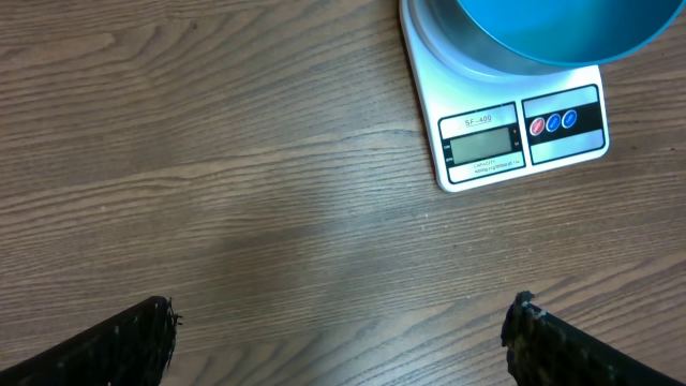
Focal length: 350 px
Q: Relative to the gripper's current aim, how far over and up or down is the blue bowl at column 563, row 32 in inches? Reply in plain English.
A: In the plane at right angles to the fingers, the tool must move to align with the blue bowl at column 563, row 32 by 6.8 inches right and 2.6 inches up.
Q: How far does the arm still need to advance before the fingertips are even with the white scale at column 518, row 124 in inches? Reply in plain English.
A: The white scale at column 518, row 124 lies ahead of the gripper tips, along the gripper axis, by 8.5 inches.
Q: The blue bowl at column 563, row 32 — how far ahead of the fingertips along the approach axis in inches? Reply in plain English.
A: Depth-wise, along the approach, the blue bowl at column 563, row 32 lies in front of the fingers by 9.1 inches.
